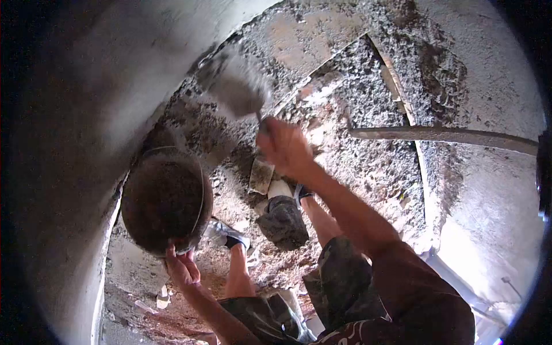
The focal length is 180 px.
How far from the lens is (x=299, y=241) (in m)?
0.478

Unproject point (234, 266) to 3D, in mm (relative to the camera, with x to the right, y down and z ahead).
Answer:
(-160, 313, 541)

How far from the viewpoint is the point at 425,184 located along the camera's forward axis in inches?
37.54

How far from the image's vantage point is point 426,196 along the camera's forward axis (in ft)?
3.531

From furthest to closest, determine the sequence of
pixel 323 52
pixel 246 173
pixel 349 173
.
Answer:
pixel 349 173
pixel 246 173
pixel 323 52

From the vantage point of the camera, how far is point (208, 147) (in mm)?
481

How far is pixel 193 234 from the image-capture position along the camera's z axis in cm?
34.0

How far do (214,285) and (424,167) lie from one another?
1.470 meters

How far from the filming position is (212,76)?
264 millimetres

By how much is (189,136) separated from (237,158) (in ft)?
0.655

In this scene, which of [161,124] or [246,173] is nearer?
[161,124]

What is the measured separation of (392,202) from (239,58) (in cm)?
115.1

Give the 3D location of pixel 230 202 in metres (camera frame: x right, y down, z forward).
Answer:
(-0.203, 0.109, 0.698)

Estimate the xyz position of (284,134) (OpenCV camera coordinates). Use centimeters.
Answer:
(0.6, -6.8, 28.9)

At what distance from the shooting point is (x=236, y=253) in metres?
0.631

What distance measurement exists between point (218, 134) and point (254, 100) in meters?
0.201

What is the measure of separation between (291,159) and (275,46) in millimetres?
337

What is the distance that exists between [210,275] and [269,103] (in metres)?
0.936

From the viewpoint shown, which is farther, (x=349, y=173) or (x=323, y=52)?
(x=349, y=173)

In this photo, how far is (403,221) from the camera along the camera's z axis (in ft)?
3.899

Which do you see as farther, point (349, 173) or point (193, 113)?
point (349, 173)

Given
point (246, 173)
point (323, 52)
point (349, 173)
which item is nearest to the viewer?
point (323, 52)

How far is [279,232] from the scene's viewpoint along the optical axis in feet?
1.545
